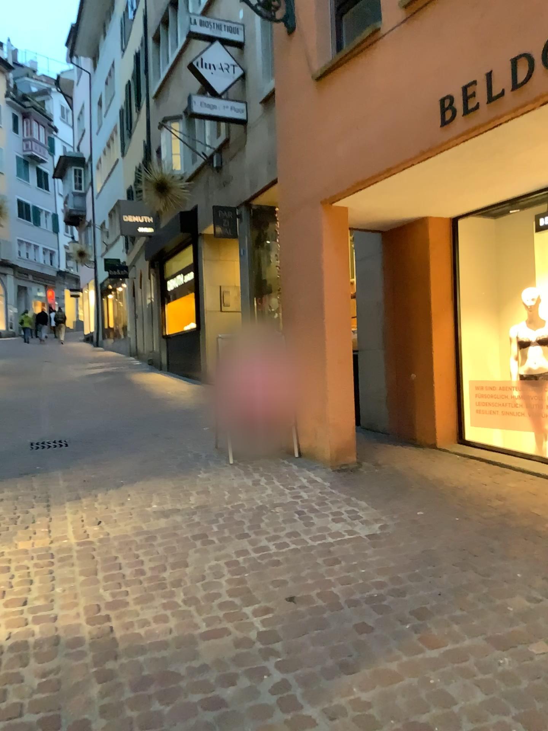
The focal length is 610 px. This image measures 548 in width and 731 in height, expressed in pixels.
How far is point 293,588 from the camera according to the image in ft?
9.25

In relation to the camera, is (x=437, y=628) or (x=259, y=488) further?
(x=259, y=488)

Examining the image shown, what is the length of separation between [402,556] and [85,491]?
2380 mm

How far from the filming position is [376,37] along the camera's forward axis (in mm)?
4324

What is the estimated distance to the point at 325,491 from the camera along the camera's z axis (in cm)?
432

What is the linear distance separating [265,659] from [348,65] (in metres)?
4.24

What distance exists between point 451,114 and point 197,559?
2.98m

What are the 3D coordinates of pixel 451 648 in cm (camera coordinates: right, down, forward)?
(68, 111, 232)

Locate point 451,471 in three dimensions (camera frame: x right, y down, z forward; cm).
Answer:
(138, 88, 468)

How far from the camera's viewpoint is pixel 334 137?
4875 mm

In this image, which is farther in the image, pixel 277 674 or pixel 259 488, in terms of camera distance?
pixel 259 488

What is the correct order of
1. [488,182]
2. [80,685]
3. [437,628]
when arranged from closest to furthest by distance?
[80,685]
[437,628]
[488,182]

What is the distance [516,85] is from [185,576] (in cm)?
311

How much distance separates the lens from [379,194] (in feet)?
15.4

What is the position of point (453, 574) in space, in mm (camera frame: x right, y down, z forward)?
(881, 1053, 2949)

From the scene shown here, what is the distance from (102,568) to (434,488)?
234 centimetres

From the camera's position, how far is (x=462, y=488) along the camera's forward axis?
4.25 m

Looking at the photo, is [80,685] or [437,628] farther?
[437,628]

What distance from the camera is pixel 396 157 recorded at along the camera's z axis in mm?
4207

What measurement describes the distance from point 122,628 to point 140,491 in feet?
6.34

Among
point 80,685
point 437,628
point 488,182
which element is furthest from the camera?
point 488,182

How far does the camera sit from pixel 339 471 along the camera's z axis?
4.86 metres

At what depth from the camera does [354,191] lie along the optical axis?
4652 millimetres
